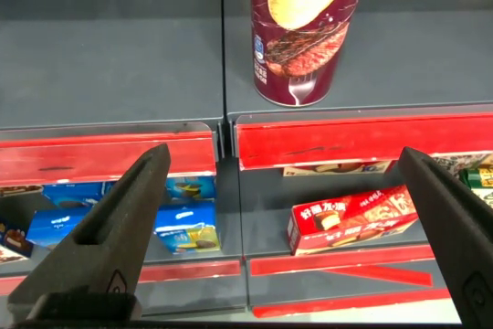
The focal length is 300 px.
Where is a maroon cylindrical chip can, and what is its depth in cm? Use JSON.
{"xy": [299, 26], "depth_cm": 19.7}
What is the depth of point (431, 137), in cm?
27.8
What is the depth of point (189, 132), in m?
0.245
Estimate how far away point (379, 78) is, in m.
0.276
